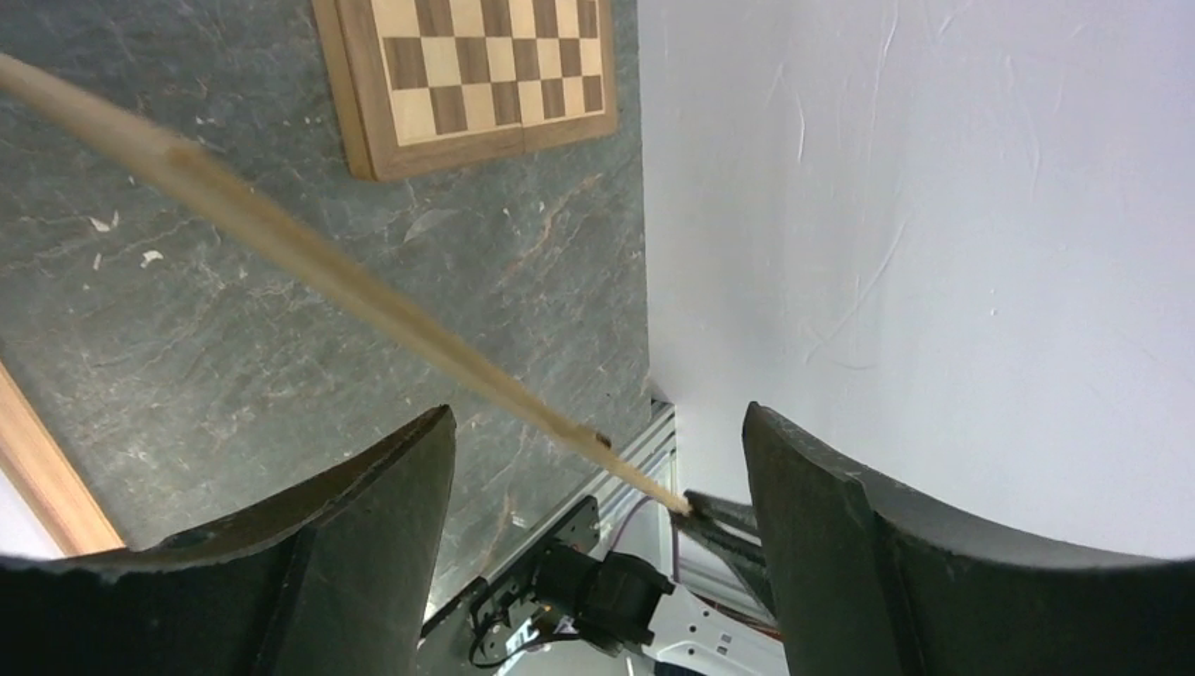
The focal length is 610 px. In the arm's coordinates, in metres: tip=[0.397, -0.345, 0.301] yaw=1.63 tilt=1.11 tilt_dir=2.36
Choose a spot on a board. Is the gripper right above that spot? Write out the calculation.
Board: at (471, 78)
Going straight down, the gripper lands at: (125, 305)
Error right in the image ≈ 0.218 m
Error up in the image ≈ 0.134 m
Image right, in the arm's axes = (cos(yaw), sin(yaw)) = (cos(1.63), sin(1.63)) = (-0.059, 0.998)
Image up, in the arm's axes = (-sin(yaw), cos(yaw)) = (-0.998, -0.059)
Move = error right · image right + error up · image up = 0.218 · (-0.059, 0.998) + 0.134 · (-0.998, -0.059) = (-0.147, 0.210) m
Target = tip + move = (0.397, -0.345) + (-0.147, 0.210) = (0.250, -0.135) m
Length of the move = √((-0.147)² + 0.210²) = 0.256 m
Lined up (within 0.02 m)? 0.256 ≥ 0.02, so no
